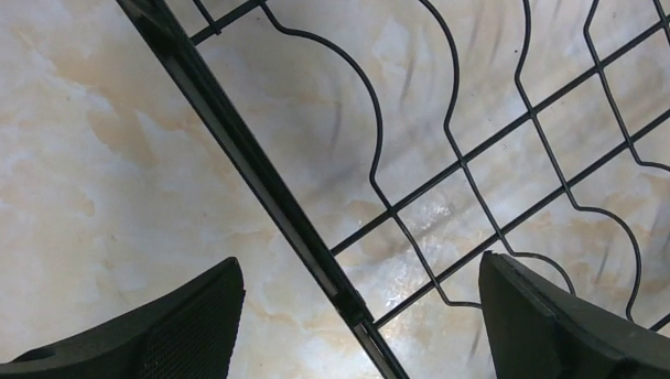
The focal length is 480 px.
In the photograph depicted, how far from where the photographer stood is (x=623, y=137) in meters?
0.224

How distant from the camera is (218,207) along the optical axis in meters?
0.197

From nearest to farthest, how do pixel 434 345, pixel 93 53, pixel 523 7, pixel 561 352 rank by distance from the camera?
pixel 561 352 < pixel 93 53 < pixel 523 7 < pixel 434 345

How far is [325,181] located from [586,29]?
13.8cm

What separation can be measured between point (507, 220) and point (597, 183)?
5.1 cm

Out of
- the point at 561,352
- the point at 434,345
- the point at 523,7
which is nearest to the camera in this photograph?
the point at 561,352

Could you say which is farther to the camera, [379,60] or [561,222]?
[561,222]

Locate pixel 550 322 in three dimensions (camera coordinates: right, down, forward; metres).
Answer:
(0.042, 0.026, 0.090)

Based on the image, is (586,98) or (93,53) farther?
(586,98)

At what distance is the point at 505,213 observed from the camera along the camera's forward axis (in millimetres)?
220

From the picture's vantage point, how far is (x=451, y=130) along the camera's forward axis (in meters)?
0.209

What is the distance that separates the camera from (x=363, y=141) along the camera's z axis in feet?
0.666

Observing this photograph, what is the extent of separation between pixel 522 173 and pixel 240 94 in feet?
0.431

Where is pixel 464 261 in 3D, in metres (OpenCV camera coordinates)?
(0.061, 0.034, 0.220)

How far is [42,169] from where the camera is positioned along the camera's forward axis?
18.4 centimetres

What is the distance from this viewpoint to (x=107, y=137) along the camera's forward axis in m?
0.186

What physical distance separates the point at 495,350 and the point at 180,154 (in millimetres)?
136

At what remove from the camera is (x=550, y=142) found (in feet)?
0.715

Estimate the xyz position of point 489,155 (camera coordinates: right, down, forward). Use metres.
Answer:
(0.071, -0.015, 0.214)

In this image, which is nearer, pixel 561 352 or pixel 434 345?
pixel 561 352

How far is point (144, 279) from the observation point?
197 mm

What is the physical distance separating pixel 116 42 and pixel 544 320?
17.1 centimetres
